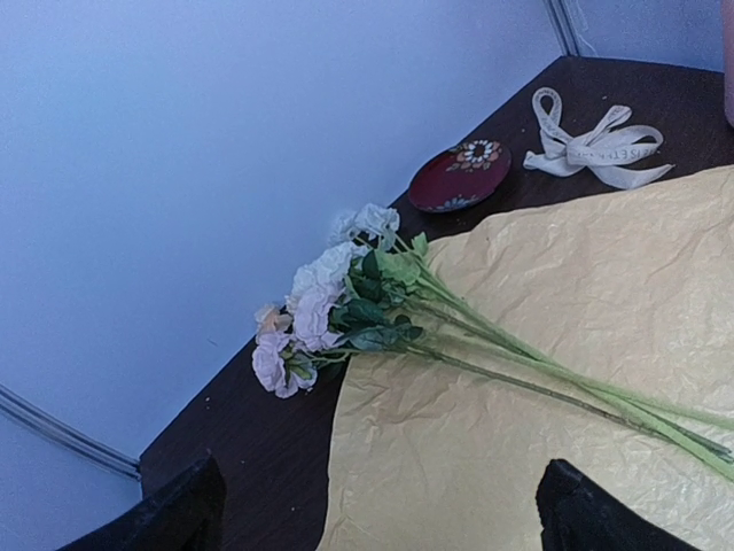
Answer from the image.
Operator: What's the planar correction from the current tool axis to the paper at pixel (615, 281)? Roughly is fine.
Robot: The gripper should go 21 centimetres right and 3 centimetres down.
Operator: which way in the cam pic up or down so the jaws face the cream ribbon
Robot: The answer is up.
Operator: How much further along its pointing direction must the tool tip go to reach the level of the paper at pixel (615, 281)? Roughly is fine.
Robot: The paper at pixel (615, 281): 22 centimetres.
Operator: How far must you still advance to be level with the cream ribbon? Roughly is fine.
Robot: Around 35 centimetres forward.
